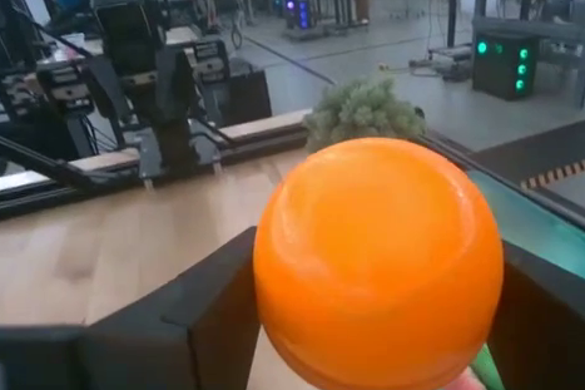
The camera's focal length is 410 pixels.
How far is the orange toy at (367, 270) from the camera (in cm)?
8.5
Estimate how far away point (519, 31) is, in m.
3.491
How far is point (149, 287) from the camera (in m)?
0.431
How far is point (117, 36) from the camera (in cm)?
41.4
